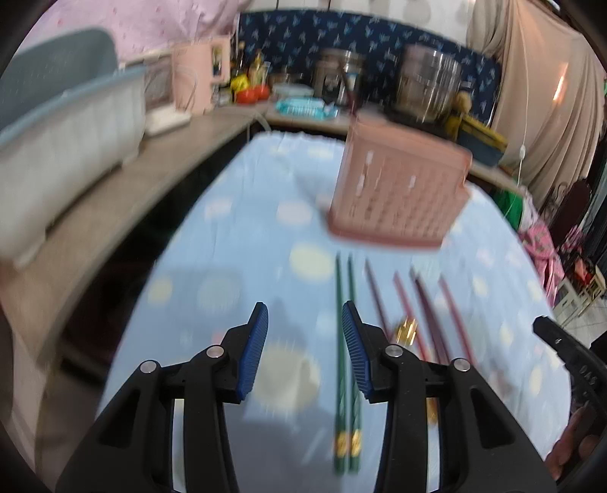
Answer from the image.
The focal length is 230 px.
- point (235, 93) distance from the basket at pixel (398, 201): 82.3 cm
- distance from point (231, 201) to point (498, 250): 50.3 cm
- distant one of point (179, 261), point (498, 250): point (498, 250)
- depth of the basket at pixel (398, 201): 25.6 cm
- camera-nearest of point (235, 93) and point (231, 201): point (231, 201)
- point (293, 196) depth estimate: 35.7 cm
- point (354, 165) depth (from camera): 23.4 cm
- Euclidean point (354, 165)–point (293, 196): 14.1 cm
